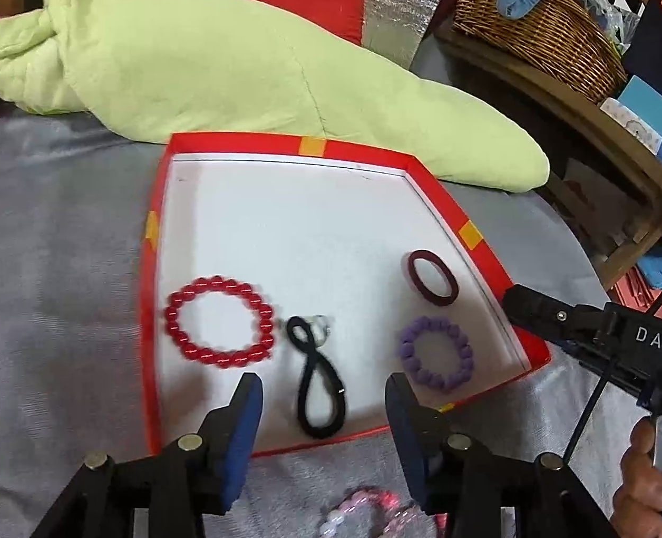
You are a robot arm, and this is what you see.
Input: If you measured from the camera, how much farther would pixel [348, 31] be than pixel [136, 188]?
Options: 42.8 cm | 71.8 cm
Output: 42.8 cm
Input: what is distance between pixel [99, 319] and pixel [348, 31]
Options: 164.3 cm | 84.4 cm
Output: 84.4 cm
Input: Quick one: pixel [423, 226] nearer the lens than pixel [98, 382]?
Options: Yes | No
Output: No
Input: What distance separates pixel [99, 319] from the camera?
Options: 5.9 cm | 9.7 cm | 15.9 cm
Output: 15.9 cm
